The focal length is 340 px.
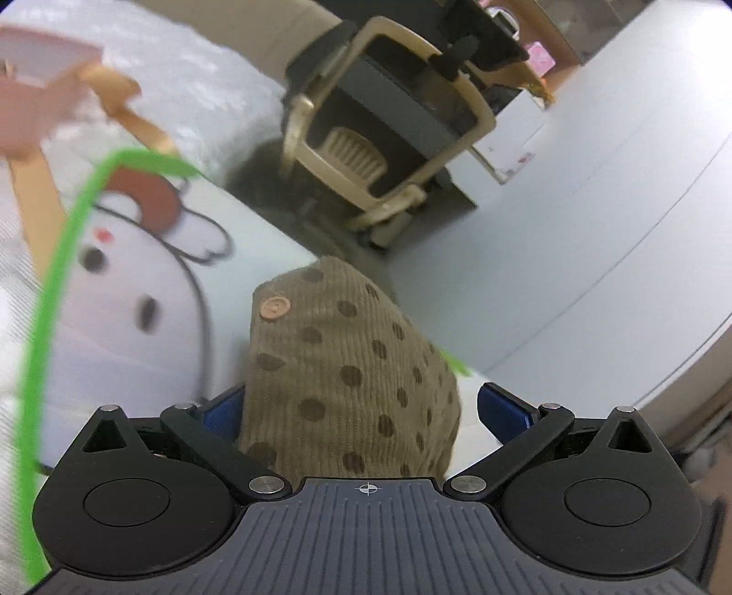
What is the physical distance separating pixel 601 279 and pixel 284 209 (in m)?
1.123

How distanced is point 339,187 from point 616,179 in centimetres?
95.7

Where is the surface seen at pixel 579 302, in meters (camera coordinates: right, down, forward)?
(0.643, -0.011, 0.887)

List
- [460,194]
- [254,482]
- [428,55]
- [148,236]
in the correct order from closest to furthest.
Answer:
[254,482] → [148,236] → [428,55] → [460,194]

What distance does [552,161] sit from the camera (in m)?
1.226

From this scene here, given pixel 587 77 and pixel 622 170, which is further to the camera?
pixel 587 77

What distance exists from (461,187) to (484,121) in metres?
0.634

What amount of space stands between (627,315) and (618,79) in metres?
1.207

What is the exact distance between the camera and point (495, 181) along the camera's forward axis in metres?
1.426

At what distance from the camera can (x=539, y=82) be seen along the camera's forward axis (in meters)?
1.328

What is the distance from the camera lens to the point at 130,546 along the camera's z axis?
0.125 feet

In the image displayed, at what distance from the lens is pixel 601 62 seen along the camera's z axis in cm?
112.6

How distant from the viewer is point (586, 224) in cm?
97.0

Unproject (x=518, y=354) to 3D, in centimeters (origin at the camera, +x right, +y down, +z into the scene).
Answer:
(48.6, 15.2, 100.6)

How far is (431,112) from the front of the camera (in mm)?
860

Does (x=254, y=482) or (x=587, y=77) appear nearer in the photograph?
(x=254, y=482)

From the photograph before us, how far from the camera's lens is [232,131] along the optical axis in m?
0.466

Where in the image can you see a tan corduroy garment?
(348, 366)
